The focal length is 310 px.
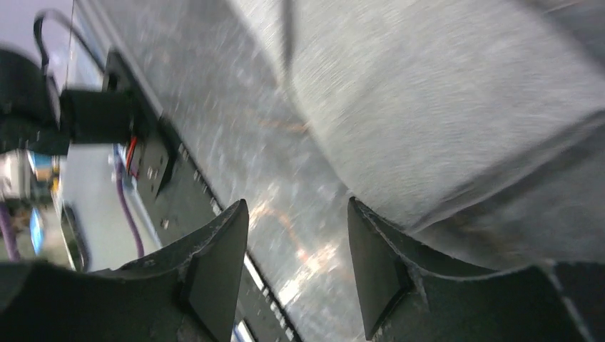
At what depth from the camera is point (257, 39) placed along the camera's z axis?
0.668 feet

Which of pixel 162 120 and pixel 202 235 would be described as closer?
pixel 202 235

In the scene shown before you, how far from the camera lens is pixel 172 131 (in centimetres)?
30.2

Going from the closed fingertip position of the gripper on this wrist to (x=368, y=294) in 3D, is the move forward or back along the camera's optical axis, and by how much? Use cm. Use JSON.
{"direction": "back", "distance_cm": 4.4}

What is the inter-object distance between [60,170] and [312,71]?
0.76 meters

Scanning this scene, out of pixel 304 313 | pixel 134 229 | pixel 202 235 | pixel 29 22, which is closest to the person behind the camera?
pixel 202 235

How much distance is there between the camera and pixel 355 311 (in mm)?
171

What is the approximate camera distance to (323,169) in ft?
0.58

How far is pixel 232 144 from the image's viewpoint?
0.24 m

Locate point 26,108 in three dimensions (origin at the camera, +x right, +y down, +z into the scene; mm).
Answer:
(-222, -51, 247)

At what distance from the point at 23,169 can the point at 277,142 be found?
1349mm

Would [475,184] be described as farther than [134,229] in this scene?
No

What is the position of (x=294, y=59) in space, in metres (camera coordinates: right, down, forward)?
(-0.003, -0.057, 0.156)

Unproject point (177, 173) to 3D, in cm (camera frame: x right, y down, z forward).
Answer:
(-12.0, 0.1, 29.9)

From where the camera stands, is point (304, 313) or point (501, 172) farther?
point (304, 313)

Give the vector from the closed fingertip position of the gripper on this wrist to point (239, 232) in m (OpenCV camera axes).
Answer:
(-0.023, 0.008, -0.026)

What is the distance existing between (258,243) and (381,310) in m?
0.15

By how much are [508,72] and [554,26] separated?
2.1 cm

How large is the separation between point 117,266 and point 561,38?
1.774 ft

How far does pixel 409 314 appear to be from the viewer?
66 millimetres

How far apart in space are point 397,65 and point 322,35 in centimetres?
4.0

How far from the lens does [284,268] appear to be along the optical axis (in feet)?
0.69

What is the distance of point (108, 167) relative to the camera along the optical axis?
43.8 cm

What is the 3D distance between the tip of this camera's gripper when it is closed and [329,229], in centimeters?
3.9

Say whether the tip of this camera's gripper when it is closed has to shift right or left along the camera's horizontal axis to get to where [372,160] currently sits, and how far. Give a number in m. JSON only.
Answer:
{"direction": "right", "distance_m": 0.034}

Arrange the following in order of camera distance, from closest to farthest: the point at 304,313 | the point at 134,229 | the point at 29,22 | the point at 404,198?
1. the point at 404,198
2. the point at 304,313
3. the point at 134,229
4. the point at 29,22

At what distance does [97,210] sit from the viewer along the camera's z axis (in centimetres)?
50.4
